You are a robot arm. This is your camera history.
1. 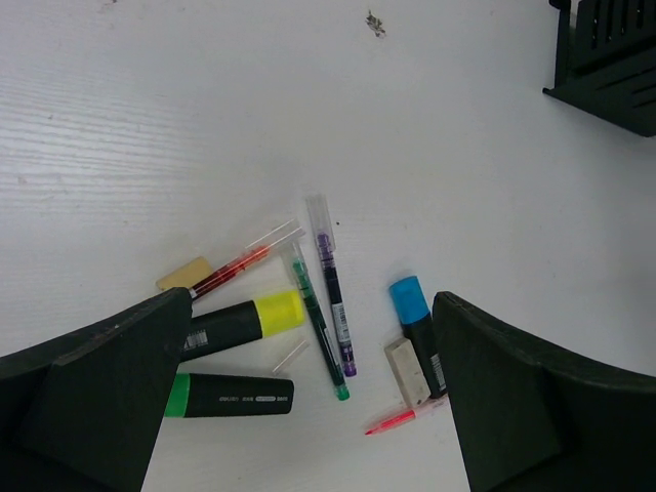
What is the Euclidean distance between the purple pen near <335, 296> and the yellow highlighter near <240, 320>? 0.074 m
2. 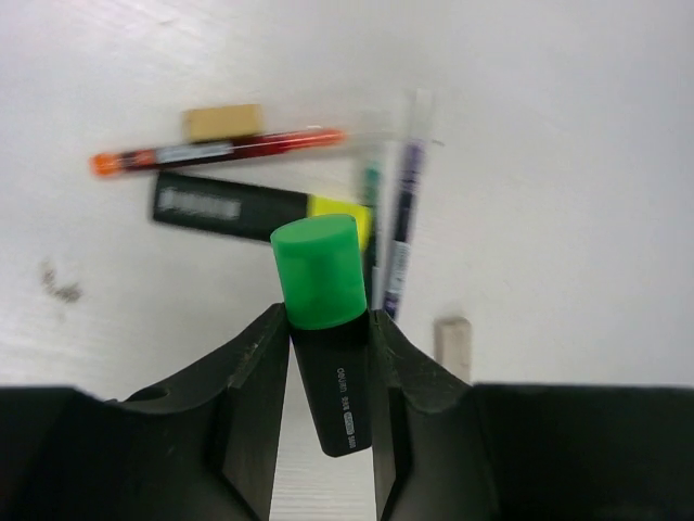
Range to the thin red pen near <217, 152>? 0.190 m
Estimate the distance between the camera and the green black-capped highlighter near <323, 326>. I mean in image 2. 0.131 m
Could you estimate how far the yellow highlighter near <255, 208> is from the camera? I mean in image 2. 0.200 m
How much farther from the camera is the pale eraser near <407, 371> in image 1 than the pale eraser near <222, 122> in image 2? 0.139 m
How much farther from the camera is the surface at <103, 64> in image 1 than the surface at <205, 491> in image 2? 0.192 m
